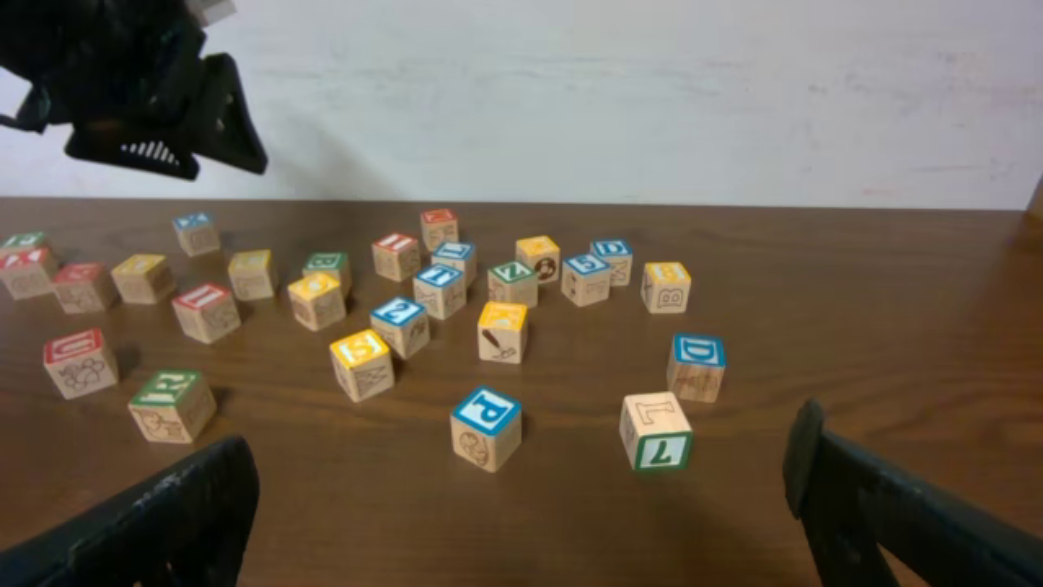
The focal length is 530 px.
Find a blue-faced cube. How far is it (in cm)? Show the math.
Position in the image: (486, 416)
Edges: (453, 412), (519, 444)
Size in pixels = sqrt((519 - 453)**2 + (444 - 412)**2) = 73 px
Actual size ~ 4.2 cm
Depth = focal length * actual size / size in pixels = 530 * 4.2 / 73 = 30.5 cm
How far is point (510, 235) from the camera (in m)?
0.545
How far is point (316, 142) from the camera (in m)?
0.589
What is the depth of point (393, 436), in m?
0.316
